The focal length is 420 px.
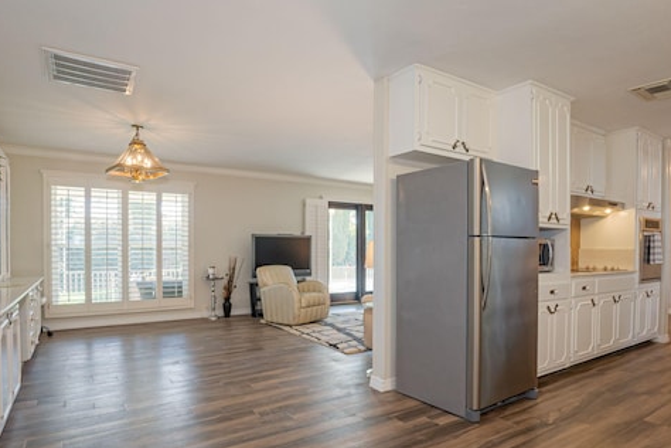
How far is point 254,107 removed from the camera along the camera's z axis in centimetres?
443

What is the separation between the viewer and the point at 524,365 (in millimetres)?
3093

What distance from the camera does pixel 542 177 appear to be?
362cm

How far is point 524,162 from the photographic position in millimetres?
3558

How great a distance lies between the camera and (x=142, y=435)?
269 centimetres

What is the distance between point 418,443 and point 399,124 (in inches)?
90.6

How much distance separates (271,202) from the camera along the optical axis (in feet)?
27.1

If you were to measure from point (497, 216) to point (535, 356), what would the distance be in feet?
4.00

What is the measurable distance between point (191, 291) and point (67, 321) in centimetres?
176

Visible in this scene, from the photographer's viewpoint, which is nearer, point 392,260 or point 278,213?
point 392,260

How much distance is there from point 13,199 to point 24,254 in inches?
30.5

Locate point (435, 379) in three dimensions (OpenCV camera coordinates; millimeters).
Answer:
(745, 1152, 3014)

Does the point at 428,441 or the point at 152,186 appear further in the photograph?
the point at 152,186

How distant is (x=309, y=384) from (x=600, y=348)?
3060 mm

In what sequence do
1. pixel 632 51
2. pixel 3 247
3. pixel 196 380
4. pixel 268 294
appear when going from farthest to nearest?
1. pixel 268 294
2. pixel 3 247
3. pixel 196 380
4. pixel 632 51

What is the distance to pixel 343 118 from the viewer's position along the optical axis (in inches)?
186

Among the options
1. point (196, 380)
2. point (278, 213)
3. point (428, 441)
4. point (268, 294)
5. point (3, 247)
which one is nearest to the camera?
point (428, 441)

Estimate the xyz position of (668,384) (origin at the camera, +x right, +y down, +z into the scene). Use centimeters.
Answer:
(292, 140, 340)

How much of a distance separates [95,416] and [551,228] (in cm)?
403

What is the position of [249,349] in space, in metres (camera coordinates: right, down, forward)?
(-0.99, 1.49, 4.97)

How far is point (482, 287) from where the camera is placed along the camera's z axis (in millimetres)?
2811

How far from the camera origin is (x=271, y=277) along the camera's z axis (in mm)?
7081

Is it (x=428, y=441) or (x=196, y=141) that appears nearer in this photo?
(x=428, y=441)
